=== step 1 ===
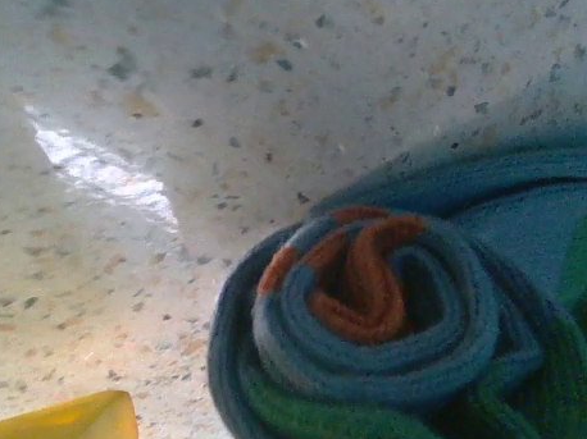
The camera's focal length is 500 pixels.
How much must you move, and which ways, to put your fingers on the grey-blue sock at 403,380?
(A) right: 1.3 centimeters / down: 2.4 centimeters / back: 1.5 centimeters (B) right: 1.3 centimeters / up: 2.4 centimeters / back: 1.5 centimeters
(B)
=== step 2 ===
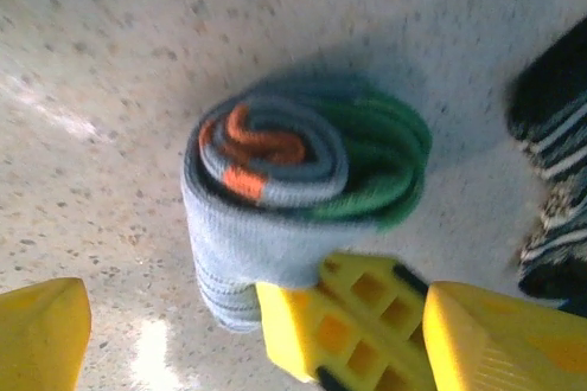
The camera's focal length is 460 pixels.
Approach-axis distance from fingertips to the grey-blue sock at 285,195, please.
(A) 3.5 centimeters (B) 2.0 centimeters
(A)
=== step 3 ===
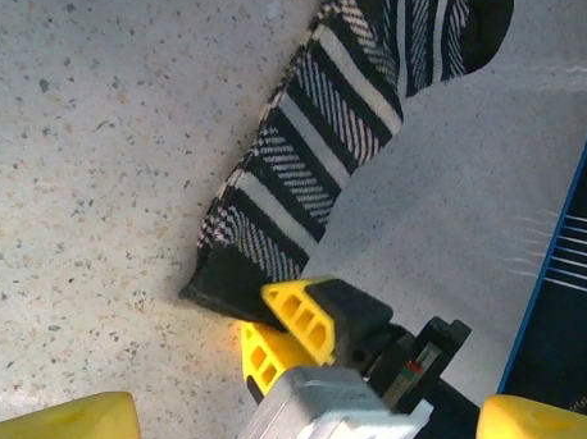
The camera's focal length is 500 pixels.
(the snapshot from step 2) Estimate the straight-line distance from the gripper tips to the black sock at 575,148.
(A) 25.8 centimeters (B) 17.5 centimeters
(A)
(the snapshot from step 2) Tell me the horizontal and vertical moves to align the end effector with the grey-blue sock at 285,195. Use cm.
Right: 0.8 centimeters / up: 0.2 centimeters
